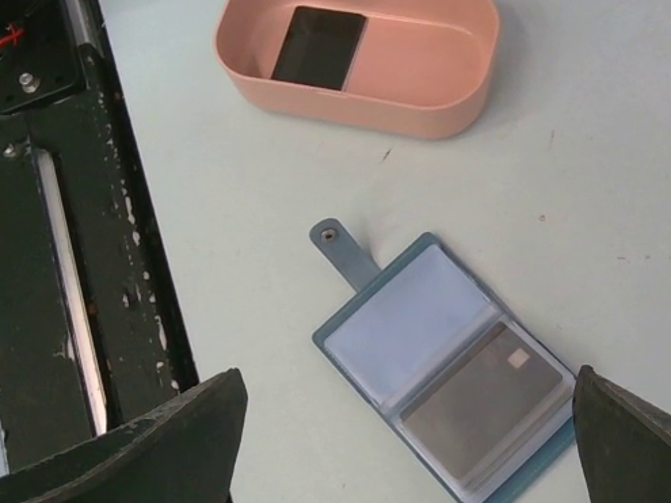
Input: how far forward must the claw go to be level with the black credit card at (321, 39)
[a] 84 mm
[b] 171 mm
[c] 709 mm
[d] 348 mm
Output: d
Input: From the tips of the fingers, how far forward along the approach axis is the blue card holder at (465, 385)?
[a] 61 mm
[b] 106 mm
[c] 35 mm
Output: b
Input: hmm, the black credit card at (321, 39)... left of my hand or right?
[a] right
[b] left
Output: b
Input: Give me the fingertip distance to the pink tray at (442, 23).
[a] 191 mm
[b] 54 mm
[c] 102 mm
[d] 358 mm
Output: d
